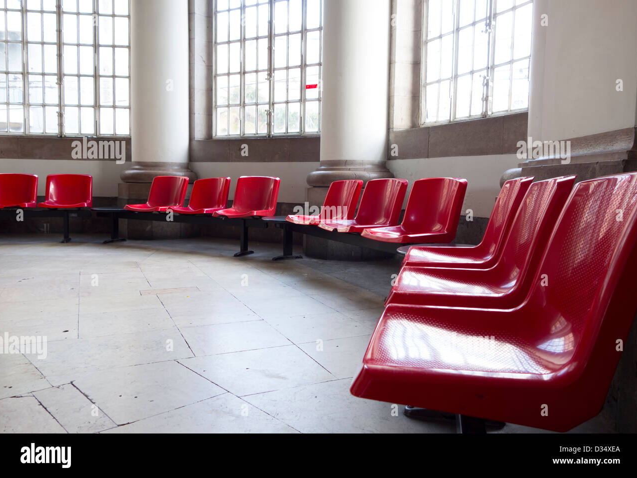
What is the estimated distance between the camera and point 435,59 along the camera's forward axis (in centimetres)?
662

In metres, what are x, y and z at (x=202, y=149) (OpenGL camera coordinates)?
(-2.04, 1.56, -8.98)

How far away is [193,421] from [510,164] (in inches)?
173

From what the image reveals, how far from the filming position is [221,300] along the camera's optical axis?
13.2 ft

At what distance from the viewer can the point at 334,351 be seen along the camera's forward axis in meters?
2.82

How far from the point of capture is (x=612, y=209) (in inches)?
49.2

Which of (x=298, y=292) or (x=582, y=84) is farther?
(x=298, y=292)

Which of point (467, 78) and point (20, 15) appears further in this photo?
point (20, 15)

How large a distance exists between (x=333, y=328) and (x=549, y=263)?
6.18 ft

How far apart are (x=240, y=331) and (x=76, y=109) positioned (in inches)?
314

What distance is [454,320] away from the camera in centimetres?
163

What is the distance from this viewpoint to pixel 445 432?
1.88 meters

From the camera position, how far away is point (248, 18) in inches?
343

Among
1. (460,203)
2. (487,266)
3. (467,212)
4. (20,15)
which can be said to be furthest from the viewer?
(20,15)

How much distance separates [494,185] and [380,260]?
1661 mm

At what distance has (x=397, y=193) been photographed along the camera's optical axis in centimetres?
486

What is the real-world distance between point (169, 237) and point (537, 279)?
7.53m

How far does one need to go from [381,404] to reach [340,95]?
505 cm

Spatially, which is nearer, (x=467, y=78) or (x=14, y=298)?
(x=14, y=298)

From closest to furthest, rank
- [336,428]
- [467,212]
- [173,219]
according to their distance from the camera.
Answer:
[336,428] → [467,212] → [173,219]

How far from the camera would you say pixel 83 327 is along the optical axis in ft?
10.7

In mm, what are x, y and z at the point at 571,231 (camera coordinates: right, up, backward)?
(749, 23, -1511)

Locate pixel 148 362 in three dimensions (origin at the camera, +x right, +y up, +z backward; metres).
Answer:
(-0.87, -0.63, -2.61)
